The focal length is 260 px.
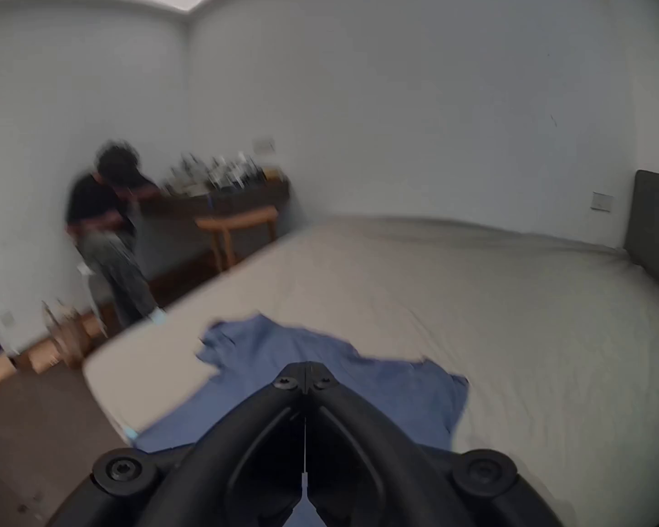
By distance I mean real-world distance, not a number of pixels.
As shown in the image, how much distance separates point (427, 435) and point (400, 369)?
15.6 cm

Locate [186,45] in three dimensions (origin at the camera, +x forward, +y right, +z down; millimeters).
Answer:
(1466, -1208, -1914)

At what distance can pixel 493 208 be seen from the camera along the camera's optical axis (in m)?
1.245

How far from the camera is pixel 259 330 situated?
57.1cm

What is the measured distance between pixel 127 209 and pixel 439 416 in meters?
1.820

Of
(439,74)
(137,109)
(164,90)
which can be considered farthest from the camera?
(164,90)

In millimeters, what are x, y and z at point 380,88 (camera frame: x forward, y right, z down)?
(1220, 308, -973)

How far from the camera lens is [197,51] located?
58.86 inches

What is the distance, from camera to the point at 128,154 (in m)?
1.108

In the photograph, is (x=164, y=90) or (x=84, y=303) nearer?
(x=84, y=303)

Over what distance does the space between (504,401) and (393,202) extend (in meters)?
1.259

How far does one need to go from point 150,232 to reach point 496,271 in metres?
2.166

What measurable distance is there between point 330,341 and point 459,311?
1.171 feet

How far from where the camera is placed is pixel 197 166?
1595 millimetres

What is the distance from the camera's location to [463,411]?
370 millimetres

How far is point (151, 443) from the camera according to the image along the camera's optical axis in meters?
0.293

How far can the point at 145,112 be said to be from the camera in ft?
4.499

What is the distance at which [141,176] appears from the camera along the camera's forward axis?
1.295 m

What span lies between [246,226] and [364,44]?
1.247 meters

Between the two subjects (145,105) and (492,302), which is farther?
(145,105)

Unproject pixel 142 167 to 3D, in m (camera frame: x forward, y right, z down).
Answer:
(1.465, -1.358, -0.699)

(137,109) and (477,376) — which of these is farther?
(137,109)

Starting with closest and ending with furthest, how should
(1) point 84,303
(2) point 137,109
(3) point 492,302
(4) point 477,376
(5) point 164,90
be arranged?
(4) point 477,376, (3) point 492,302, (1) point 84,303, (2) point 137,109, (5) point 164,90
